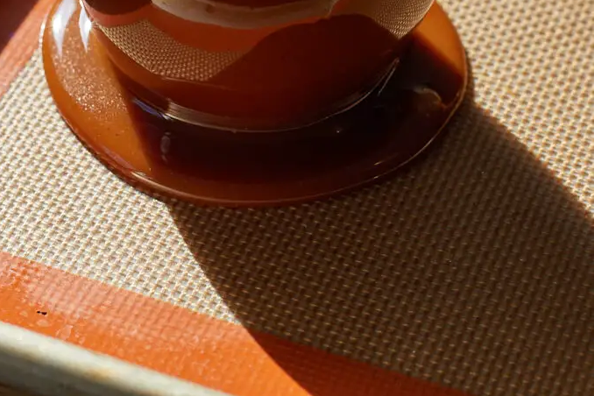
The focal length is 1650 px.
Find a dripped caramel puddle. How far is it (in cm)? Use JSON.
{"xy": [254, 152], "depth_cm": 36.0}
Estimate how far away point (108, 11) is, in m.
0.345
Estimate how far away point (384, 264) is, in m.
0.346
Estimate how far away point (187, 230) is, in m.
0.352
